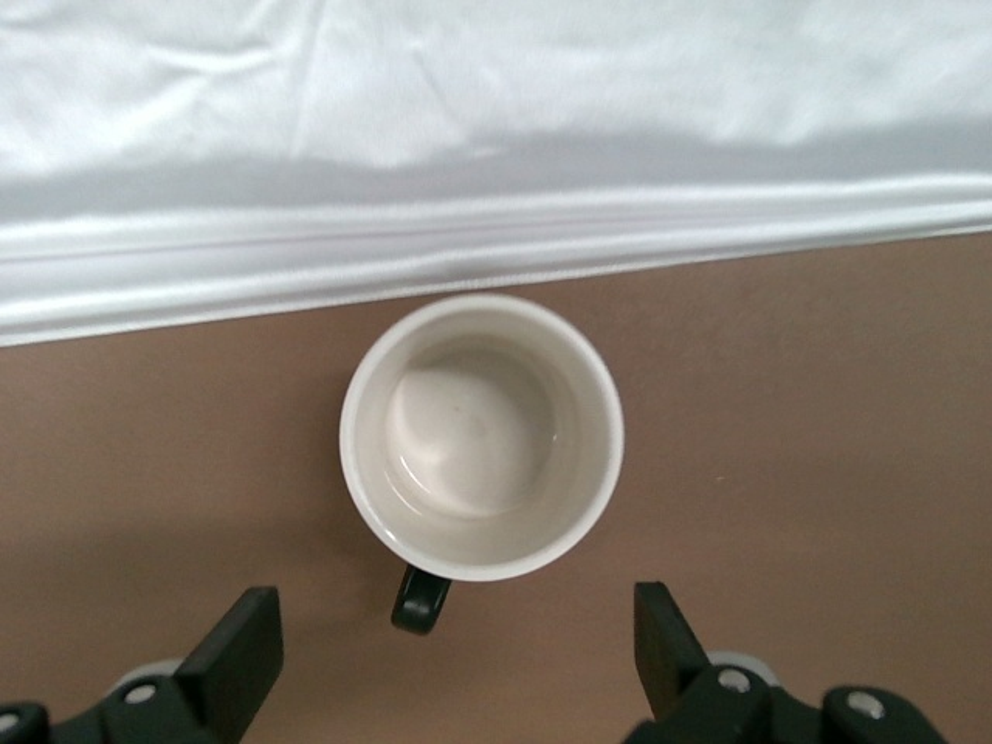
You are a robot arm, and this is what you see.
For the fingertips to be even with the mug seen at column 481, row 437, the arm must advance 0.122 m.
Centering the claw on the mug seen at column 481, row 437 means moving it 0.003 m right and 0.016 m up.
